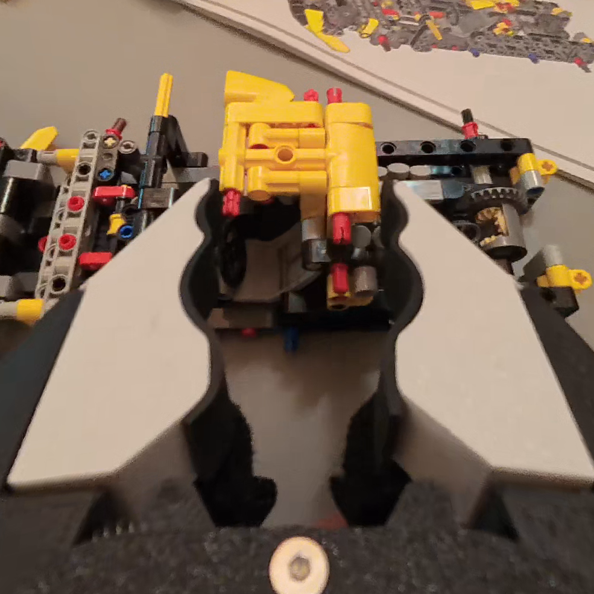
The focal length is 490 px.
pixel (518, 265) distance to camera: 19.5cm
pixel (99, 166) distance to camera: 18.4cm
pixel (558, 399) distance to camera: 7.3cm
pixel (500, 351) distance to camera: 8.0cm
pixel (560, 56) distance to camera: 23.4cm
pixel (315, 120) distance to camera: 14.4cm
